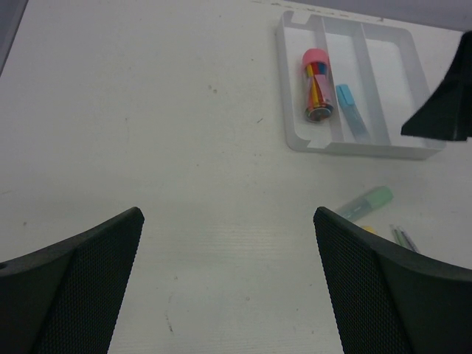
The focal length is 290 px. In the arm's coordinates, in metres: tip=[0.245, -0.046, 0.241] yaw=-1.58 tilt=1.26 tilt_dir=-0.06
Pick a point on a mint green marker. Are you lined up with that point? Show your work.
Mint green marker: at (377, 197)
Where the gripper would land if it went straight down: (200, 273)
Gap right in the picture ≈ 0.255 m
Gap up in the picture ≈ 0.110 m
Picture right, in the arm's axes = (cos(yaw), sin(yaw)) = (cos(-1.58), sin(-1.58)) = (-0.009, -1.000)
Picture up, in the arm's axes = (-sin(yaw), cos(yaw)) = (1.000, -0.009)
Move = gap right · picture right + gap up · picture up = 0.255 · (-0.009, -1.000) + 0.110 · (1.000, -0.009) = (0.108, -0.256) m
New position = tip + move = (0.245, -0.046) + (0.108, -0.256) = (0.353, -0.302) m
Distance to move = √(0.108² + (-0.256)²) = 0.278 m
Lined up (within 0.02 m)? 0.278 ≥ 0.02, so no
